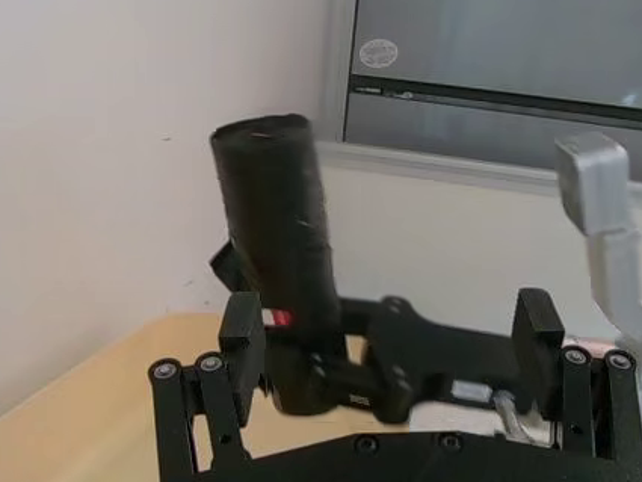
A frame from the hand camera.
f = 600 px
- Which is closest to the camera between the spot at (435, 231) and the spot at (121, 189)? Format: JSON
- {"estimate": "spot at (121, 189)"}
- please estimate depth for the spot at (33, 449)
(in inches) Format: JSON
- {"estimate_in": 17.6}
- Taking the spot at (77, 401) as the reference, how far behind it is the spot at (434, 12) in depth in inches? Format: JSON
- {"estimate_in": 21.8}
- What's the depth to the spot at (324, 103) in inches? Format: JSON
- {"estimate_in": 43.0}
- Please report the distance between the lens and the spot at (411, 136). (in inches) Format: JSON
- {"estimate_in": 43.6}
